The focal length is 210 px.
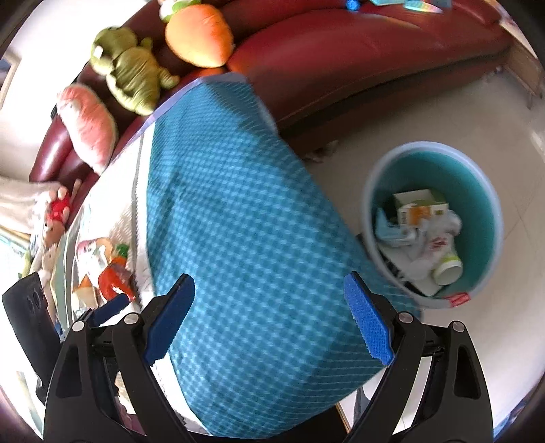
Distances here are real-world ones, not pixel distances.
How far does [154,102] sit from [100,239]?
0.591 m

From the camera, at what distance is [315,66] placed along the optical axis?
0.420 m

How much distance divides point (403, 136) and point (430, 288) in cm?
69.5

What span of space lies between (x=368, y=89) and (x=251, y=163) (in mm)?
502

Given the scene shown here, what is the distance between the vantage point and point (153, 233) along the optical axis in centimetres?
29.3

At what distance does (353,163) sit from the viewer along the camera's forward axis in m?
0.726

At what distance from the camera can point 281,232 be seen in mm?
216

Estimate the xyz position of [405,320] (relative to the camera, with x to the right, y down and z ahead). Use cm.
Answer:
(5.6, 4.2, 6.6)

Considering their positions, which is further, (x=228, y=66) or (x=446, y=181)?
(x=228, y=66)

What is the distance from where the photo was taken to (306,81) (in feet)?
1.421

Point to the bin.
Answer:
[483, 190]

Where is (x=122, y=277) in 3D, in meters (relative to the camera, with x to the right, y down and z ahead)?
(-0.243, 0.095, 0.271)

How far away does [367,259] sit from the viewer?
0.200 m

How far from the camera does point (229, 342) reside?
195mm

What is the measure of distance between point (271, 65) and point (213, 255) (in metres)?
0.518

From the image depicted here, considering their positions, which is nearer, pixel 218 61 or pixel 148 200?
pixel 148 200

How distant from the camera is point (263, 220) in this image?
8.98 inches

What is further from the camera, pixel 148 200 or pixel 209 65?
pixel 209 65
